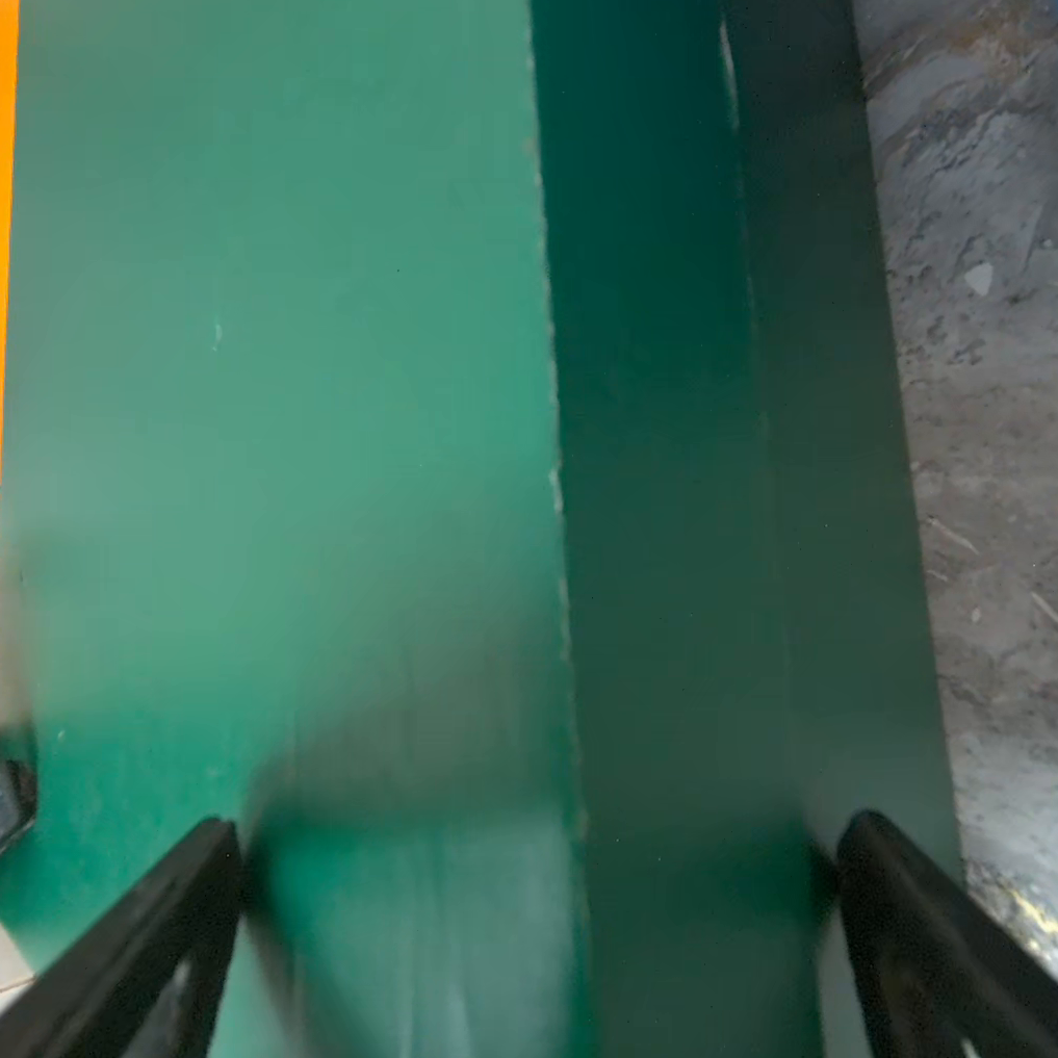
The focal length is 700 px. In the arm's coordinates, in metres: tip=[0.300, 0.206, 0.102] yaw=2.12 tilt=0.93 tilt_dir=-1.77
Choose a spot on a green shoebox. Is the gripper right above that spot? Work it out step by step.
Green shoebox: at (279, 278)
Spot straight below the gripper: (551, 859)
Gap right in the picture ≈ -0.016 m
Gap up in the picture ≈ 0.071 m
Picture right, in the arm's axes = (cos(yaw), sin(yaw)) = (cos(2.12), sin(2.12)) = (-0.522, 0.853)
Picture up, in the arm's axes = (-sin(yaw), cos(yaw)) = (-0.853, -0.522)
Move = gap right × picture right + gap up × picture up = -0.016 × (-0.522, 0.853) + 0.071 × (-0.853, -0.522) = (-0.052, -0.051) m
Goal = tip + move = (0.300, 0.206) + (-0.052, -0.051) = (0.248, 0.155) m
Distance to move = √((-0.052)² + (-0.051)²) = 0.073 m
Lined up (within 0.02 m)? 0.073 ≥ 0.02, so no
